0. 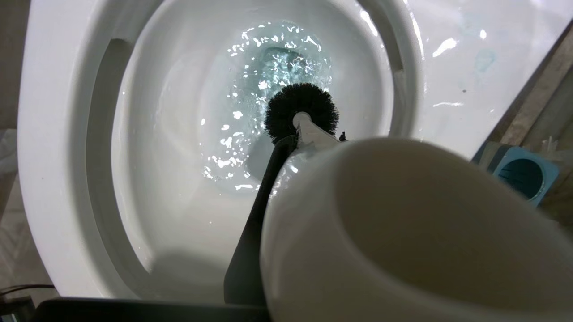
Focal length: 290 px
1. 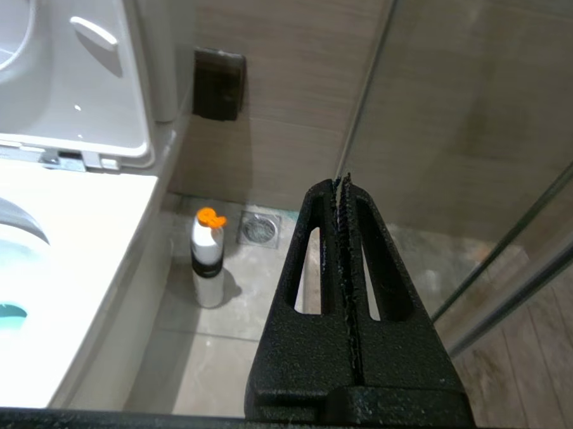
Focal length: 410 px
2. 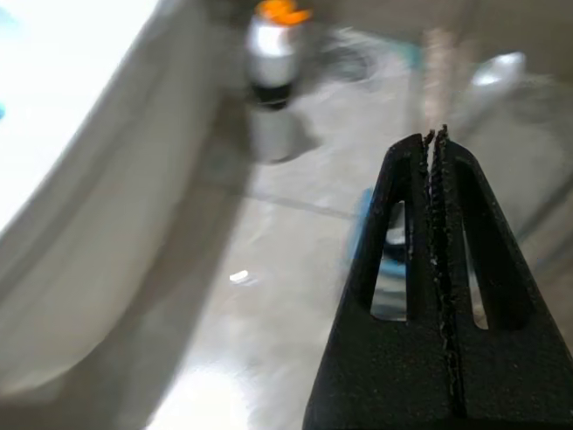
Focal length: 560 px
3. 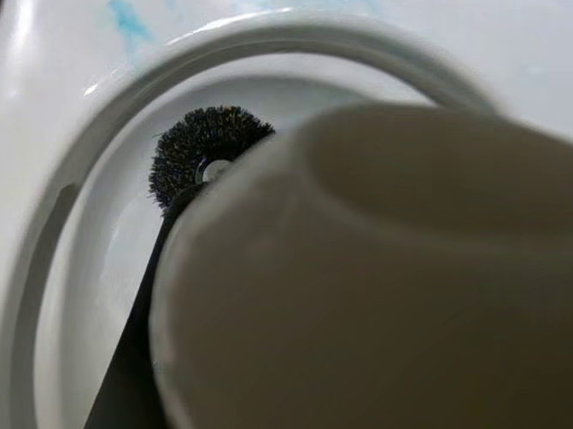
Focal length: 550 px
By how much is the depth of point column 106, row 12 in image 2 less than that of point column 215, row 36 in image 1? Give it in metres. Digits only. 0.297
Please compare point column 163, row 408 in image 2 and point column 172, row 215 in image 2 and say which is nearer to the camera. point column 163, row 408 in image 2
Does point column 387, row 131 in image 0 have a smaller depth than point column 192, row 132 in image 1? Yep.
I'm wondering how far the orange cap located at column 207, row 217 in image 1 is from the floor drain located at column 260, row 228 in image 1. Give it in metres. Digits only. 0.335
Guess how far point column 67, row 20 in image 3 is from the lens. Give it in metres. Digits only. 0.252
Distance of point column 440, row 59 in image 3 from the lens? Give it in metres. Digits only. 0.266
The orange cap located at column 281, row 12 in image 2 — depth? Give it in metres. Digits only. 0.608
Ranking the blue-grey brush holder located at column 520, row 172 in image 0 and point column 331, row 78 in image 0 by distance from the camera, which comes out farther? blue-grey brush holder located at column 520, row 172 in image 0
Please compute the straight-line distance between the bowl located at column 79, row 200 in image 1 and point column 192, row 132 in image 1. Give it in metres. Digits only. 0.409
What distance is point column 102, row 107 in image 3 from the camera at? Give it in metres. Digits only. 0.259
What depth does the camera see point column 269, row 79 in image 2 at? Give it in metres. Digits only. 0.670
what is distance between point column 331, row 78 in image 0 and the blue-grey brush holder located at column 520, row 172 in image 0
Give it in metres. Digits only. 0.386
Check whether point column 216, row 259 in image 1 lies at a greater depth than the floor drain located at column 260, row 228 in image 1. Nope.
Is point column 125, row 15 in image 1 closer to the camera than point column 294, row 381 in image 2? Yep.
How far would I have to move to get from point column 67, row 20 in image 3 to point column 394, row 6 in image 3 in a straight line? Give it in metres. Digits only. 0.151
